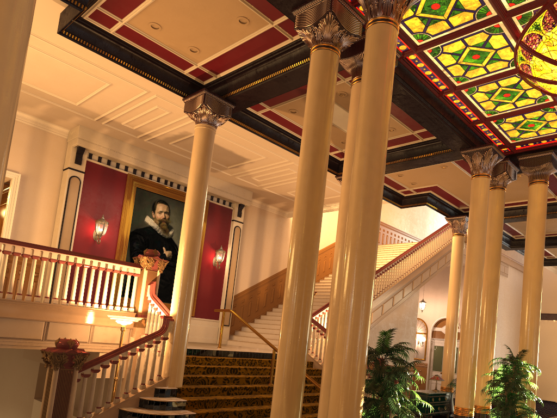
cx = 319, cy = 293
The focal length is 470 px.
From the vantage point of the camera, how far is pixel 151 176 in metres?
12.7

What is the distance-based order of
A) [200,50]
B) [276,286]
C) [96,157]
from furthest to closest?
[276,286], [96,157], [200,50]

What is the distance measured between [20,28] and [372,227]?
3.28 meters

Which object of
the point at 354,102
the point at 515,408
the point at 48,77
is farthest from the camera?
the point at 48,77

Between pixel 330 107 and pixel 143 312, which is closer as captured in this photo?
pixel 330 107

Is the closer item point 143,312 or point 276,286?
point 143,312

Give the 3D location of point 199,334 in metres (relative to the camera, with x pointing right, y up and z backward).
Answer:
(-3.38, -1.22, -13.82)

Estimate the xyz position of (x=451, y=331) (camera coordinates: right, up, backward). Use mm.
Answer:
(3933, -1106, -13620)

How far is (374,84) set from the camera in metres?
4.99

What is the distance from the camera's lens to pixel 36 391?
35.6ft

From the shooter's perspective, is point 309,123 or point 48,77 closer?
point 309,123

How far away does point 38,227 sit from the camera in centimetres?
1085

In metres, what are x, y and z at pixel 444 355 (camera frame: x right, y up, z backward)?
(3.75, -1.80, -13.65)

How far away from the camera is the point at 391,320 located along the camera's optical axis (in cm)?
1510

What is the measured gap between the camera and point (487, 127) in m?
8.93

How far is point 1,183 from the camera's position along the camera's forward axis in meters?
2.47

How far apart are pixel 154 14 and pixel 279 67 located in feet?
6.18

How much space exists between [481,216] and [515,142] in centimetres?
178

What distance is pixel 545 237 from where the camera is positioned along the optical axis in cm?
1641

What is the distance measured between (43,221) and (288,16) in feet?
26.1

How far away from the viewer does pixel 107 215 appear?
11.8 m

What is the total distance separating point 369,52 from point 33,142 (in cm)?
904

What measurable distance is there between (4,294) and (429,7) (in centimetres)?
998
